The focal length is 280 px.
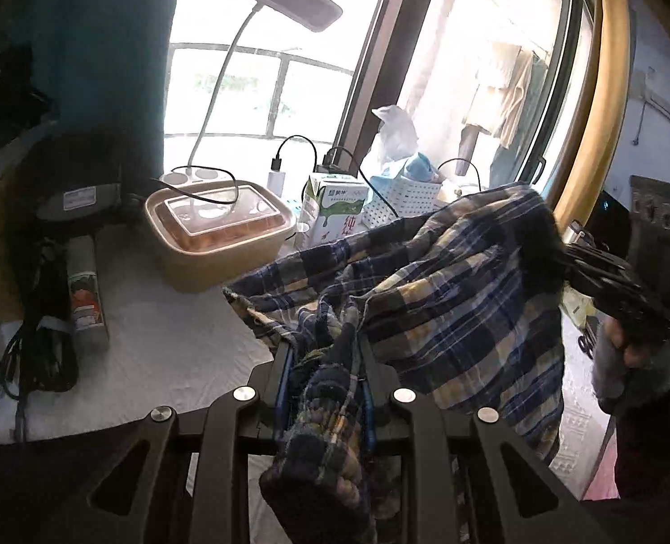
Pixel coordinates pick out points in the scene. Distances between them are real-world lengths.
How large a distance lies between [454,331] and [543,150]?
43.92 inches

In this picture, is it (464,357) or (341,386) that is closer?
(341,386)

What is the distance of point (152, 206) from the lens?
222 mm

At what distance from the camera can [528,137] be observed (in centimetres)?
80.5

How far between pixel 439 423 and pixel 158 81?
1.090 ft

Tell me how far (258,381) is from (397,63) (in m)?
0.512

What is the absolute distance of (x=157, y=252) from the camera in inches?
8.84

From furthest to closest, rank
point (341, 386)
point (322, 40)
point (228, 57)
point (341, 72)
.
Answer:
point (341, 72), point (322, 40), point (228, 57), point (341, 386)

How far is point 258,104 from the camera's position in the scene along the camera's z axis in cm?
161.9

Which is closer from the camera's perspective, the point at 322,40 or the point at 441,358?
the point at 441,358

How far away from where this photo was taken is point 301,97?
68.26 inches

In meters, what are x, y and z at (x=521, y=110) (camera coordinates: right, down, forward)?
(1.141, -0.967, 1.161)

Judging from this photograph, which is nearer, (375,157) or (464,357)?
(464,357)

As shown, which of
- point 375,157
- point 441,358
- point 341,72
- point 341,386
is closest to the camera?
point 341,386

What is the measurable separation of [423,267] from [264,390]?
0.328ft

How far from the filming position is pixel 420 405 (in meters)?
0.072

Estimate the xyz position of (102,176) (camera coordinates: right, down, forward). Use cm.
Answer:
(-20.7, -8.6, 16.8)

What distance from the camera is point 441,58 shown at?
159.9 cm

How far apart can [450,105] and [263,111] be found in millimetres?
1416

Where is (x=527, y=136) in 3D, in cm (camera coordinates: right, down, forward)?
(79.2, -55.1, 81.5)

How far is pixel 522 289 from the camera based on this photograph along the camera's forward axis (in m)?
0.150

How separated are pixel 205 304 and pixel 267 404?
0.199m

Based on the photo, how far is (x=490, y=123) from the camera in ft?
4.641
